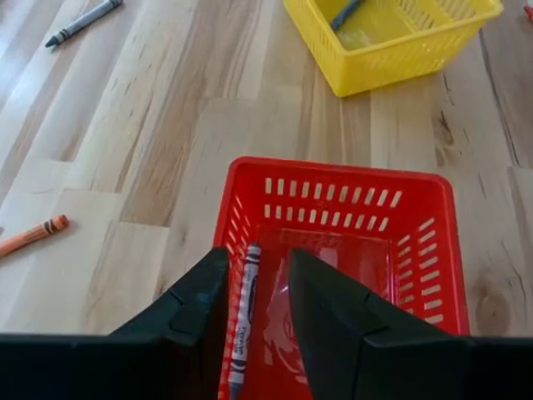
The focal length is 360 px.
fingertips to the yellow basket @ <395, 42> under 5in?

No

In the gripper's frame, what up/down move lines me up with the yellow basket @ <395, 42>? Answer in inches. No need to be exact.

up by 3

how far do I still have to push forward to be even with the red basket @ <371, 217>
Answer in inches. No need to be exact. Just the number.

4

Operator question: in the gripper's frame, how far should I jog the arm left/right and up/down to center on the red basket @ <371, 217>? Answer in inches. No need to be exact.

right by 3, down by 1

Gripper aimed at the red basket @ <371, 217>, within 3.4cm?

No

